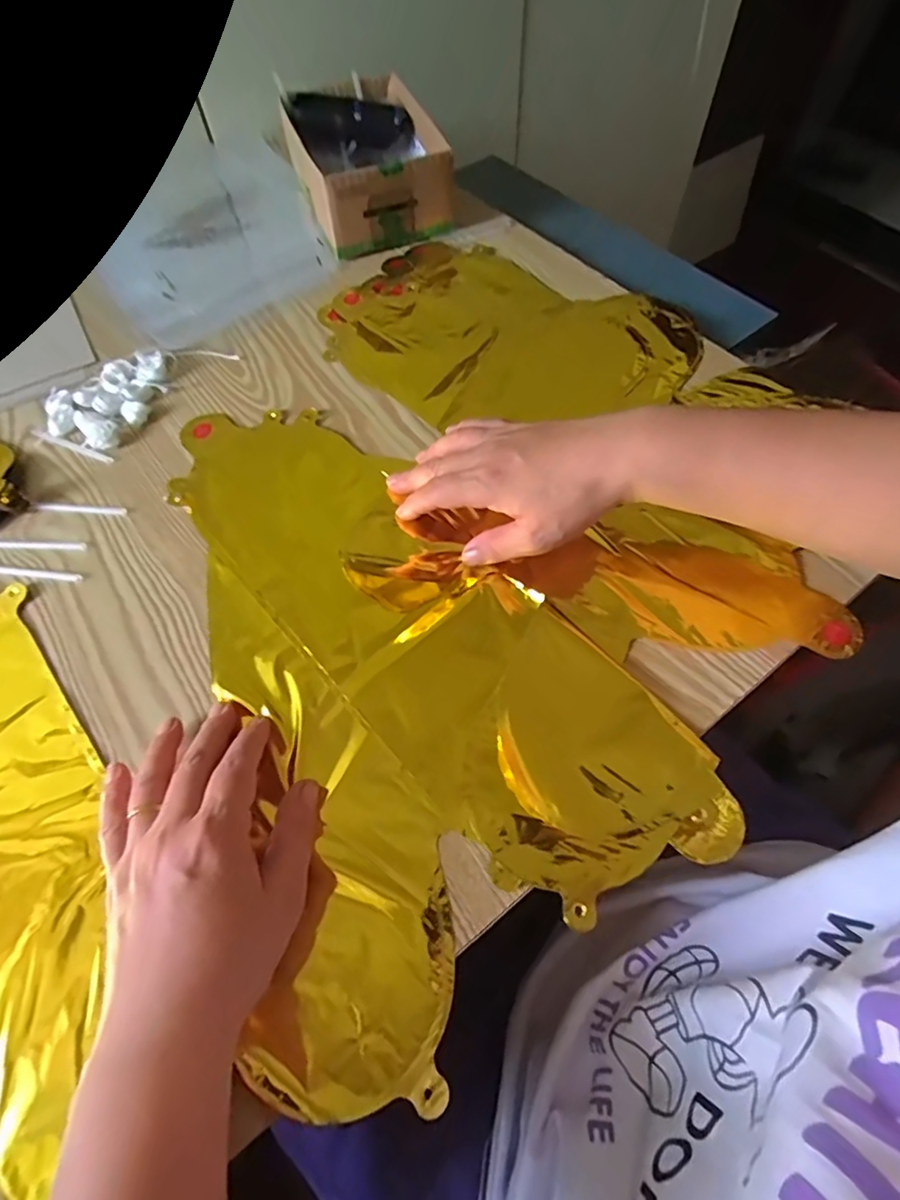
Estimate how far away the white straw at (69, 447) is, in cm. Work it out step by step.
Edge pixels: (31, 433), (114, 461)
Actual span ≈ 6.8 cm
Span in the image = √((114 - 31)² + (461 - 433)²) = 88 px
Focal length ≈ 560 px
Distance from the camera = focal length × actual span / span in the image = 560 × 6.8 / 88 = 43.3 cm
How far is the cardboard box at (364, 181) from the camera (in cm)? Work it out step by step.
Edge pixels: (354, 76), (396, 247)
Actual span ≈ 17.7 cm
Span in the image = √((396 - 354)² + (247 - 76)²) = 176 px
Distance from the camera = focal length × actual span / span in the image = 560 × 17.7 / 176 = 56.3 cm
